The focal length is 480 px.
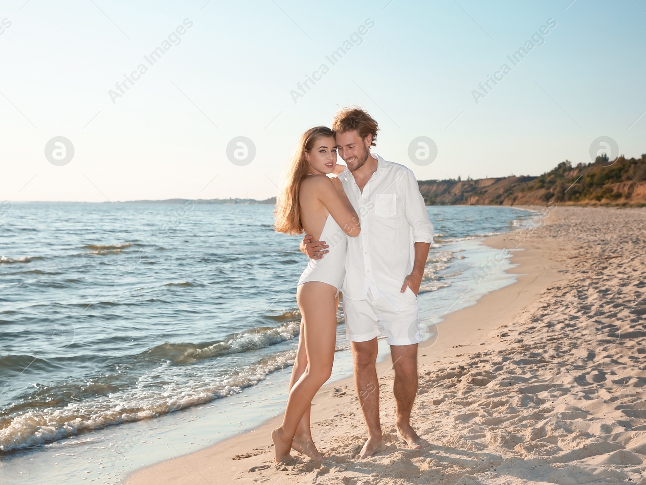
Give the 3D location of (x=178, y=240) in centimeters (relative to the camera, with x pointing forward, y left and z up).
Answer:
(2749, 822, 13)

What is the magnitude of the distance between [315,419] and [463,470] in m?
1.86

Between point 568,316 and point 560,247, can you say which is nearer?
point 568,316

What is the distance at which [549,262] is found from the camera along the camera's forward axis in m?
13.8

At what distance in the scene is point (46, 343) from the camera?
7.38m

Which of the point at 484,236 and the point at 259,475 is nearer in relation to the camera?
the point at 259,475

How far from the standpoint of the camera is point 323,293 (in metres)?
3.13

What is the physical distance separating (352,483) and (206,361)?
13.6 ft

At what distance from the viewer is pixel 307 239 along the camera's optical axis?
3194 mm

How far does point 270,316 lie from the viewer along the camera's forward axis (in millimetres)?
8888

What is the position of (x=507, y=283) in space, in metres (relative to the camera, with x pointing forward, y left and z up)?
(11.01, -4.25, -0.95)

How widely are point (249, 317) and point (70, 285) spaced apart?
6.60 metres

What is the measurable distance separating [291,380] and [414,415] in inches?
44.9

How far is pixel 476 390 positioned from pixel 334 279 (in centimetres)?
197

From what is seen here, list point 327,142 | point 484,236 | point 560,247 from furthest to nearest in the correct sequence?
point 484,236 → point 560,247 → point 327,142

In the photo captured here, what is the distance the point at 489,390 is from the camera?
413 cm

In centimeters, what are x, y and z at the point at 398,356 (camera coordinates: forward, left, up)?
(316, -50, -75)

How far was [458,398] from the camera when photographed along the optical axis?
4.10m

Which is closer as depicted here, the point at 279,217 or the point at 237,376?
the point at 279,217

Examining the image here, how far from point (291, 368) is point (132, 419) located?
2.04 meters

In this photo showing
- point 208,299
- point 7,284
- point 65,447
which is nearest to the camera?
point 65,447

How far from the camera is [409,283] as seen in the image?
312cm

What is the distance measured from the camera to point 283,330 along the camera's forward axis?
7.88m
